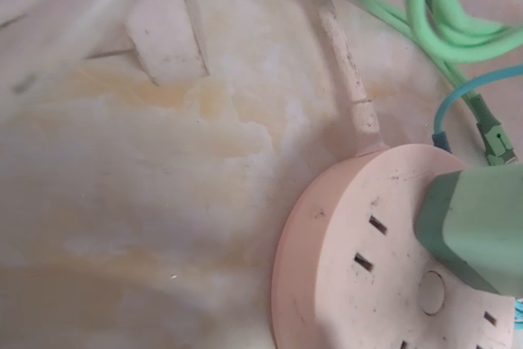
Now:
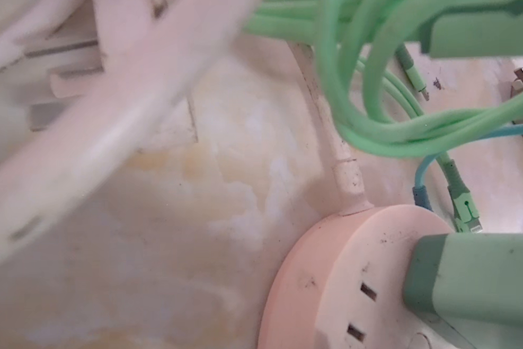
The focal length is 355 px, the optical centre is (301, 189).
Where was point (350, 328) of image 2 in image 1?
[357, 257]
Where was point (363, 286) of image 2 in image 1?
[372, 219]
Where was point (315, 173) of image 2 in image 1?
[330, 117]
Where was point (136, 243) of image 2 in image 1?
[158, 173]
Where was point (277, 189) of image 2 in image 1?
[292, 131]
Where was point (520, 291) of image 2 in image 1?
out of view
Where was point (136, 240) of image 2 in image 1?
[158, 170]
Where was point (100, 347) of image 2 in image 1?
[127, 261]
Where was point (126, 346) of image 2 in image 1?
[150, 262]
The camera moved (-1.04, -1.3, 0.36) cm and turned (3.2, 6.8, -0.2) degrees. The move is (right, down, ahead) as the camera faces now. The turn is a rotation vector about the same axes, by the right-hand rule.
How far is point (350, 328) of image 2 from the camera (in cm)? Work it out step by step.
In image 1: (357, 257)
Lens distortion: small, but non-square pixels can throw off triangulation
Depth by eye: about 10.9 cm
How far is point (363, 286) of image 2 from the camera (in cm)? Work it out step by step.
In image 1: (372, 219)
Lens distortion: small, but non-square pixels can throw off triangulation
Depth by eye: about 11.5 cm
